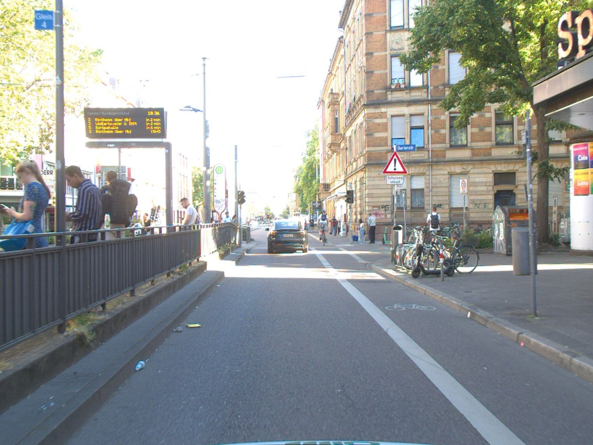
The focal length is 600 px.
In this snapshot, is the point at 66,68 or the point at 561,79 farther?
the point at 561,79

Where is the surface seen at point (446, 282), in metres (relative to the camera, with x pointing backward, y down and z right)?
(-13.40, 1.28, 3.37)

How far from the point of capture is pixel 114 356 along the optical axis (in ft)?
20.3

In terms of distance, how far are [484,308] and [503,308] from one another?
31cm

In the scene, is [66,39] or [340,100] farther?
[340,100]

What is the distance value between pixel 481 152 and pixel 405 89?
6099 mm

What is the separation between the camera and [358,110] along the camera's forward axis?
40513 mm

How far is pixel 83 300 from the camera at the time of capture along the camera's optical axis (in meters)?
6.51

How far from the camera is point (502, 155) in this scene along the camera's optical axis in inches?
1446

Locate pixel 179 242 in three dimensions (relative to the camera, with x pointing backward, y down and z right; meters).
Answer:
(-12.72, 0.41, -2.48)

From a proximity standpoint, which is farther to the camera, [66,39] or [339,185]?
[339,185]

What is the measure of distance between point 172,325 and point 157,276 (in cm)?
232

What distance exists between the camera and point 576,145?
21.1 meters

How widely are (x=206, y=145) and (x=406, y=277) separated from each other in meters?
8.50

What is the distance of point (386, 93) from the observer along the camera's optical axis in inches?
1517

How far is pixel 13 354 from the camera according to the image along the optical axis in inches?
198

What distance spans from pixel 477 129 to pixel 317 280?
25.2 m

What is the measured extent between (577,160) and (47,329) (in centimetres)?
2009

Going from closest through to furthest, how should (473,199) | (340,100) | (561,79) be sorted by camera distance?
(561,79) < (473,199) < (340,100)

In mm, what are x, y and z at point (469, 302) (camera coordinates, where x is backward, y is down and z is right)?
(-10121, 1295, 2936)

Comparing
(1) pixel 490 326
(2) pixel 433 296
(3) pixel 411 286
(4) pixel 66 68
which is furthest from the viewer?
(3) pixel 411 286

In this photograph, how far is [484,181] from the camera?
122 ft

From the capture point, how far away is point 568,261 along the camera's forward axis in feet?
60.4
